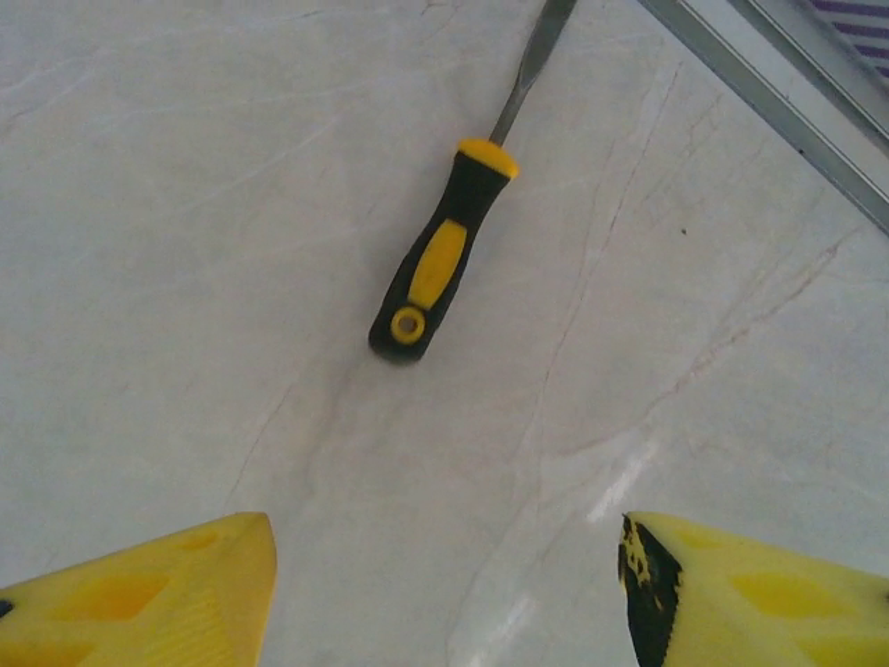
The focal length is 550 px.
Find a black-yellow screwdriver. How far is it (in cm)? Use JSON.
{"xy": [441, 250], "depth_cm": 13.6}
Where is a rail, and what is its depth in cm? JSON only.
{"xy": [778, 70], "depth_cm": 15.6}
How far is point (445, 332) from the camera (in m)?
0.15
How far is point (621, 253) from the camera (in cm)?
15.7
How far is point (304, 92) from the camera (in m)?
0.14
